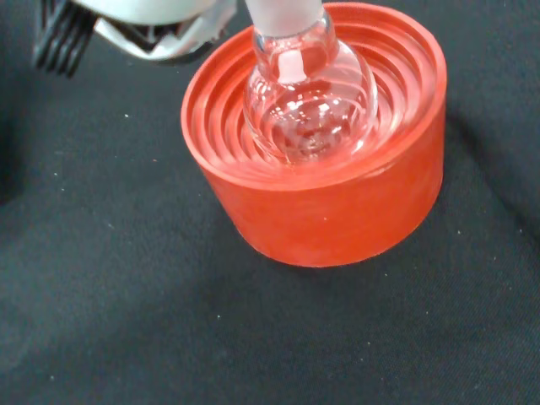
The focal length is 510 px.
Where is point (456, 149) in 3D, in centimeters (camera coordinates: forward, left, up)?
(21.4, -7.6, 2.2)

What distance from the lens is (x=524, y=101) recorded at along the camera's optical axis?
0.22 meters

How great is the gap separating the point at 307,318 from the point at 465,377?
5.4 cm

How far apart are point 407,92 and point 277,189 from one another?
0.06 m

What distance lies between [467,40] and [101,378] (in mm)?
221

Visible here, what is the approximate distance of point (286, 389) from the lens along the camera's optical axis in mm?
172

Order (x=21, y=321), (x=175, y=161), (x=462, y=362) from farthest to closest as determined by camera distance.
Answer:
1. (x=175, y=161)
2. (x=21, y=321)
3. (x=462, y=362)

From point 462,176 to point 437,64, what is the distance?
0.05 m

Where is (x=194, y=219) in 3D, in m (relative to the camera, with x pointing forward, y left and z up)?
(0.225, 0.034, -0.007)

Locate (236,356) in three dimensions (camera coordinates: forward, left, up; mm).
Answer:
(183, 13, -54)

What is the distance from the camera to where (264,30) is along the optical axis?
0.16 metres

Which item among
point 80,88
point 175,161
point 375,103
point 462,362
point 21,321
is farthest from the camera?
point 80,88

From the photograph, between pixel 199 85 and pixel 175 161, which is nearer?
pixel 199 85

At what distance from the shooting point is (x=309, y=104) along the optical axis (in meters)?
0.18

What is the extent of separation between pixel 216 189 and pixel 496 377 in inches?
4.29

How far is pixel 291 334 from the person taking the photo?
0.18 m

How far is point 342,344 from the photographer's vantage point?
17.6 cm

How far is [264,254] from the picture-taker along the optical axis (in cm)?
20.4

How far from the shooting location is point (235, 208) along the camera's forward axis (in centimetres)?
18.3

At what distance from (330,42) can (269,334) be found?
103 millimetres

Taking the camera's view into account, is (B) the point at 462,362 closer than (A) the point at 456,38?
Yes

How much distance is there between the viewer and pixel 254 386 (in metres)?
0.17

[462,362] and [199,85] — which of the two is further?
[199,85]
